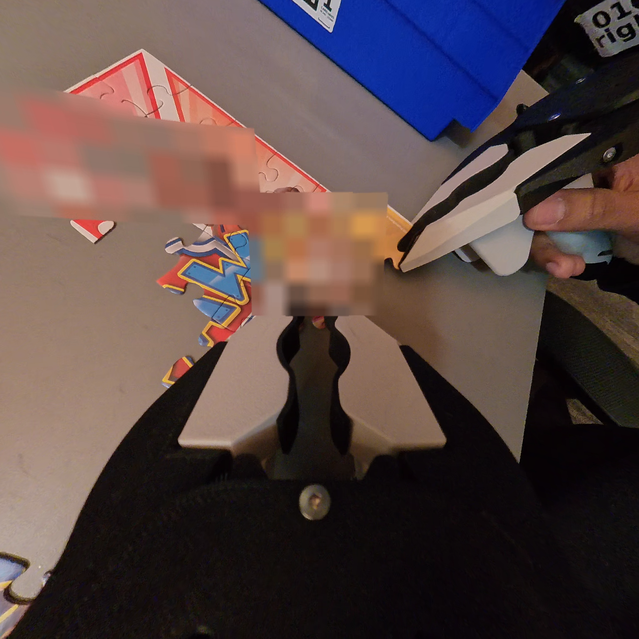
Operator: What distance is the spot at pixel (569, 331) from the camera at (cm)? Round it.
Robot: 31 centimeters
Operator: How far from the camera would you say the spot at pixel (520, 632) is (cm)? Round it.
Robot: 4 centimeters
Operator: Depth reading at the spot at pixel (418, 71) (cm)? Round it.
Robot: 20 centimeters
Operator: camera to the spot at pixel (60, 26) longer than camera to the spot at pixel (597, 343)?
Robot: no
